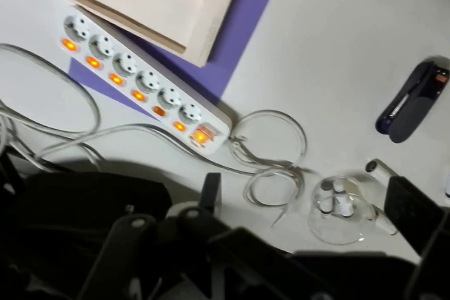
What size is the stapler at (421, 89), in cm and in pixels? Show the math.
Actual size ≈ 14.7 cm
Edges: (388, 135), (446, 57)
Size in pixels = √((446 − 388)² + (135 − 57)²) = 97 px
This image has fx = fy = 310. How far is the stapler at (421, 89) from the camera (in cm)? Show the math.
Depth = focal length × actual size / size in pixels = 310 × 14.7 / 97 = 47.0 cm
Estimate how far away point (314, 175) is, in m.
0.59
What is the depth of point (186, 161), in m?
0.61
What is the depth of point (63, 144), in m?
0.61
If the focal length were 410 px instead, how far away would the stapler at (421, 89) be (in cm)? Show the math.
Depth = focal length × actual size / size in pixels = 410 × 14.7 / 97 = 62.1 cm
